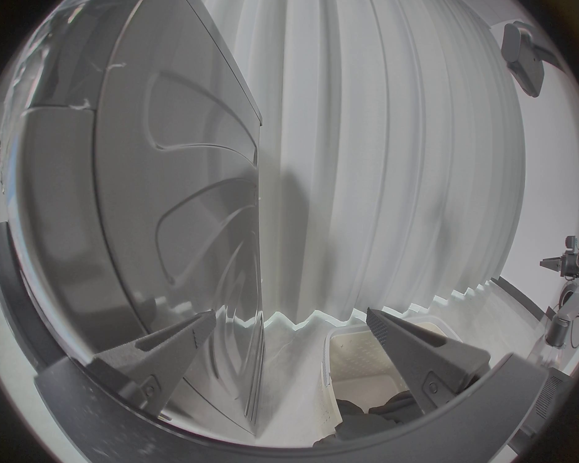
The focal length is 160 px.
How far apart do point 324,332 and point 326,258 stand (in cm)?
37.4

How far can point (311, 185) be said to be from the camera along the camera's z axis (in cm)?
49.3

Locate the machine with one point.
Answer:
(146, 211)

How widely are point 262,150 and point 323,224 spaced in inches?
13.37

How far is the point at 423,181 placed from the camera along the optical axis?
0.571 metres

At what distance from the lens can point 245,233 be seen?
0.264 metres

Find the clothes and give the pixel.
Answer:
[374,411]

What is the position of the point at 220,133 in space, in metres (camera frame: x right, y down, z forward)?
(-0.069, -0.098, 0.137)

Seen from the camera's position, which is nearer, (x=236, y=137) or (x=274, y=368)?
(x=236, y=137)

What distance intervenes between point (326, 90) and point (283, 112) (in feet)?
0.542

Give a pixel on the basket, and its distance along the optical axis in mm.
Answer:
[355, 353], 384 mm

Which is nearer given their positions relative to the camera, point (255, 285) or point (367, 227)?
point (255, 285)

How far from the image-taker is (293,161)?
51.9cm

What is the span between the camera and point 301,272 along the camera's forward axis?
0.603 meters

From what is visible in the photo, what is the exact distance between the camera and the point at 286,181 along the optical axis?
1.826 feet

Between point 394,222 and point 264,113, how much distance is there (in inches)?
24.71

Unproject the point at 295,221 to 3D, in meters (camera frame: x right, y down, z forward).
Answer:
(0.022, -0.035, 0.569)

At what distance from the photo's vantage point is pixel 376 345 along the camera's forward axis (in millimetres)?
376

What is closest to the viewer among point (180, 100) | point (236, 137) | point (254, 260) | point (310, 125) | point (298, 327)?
point (180, 100)

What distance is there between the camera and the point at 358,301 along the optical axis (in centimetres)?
77.1
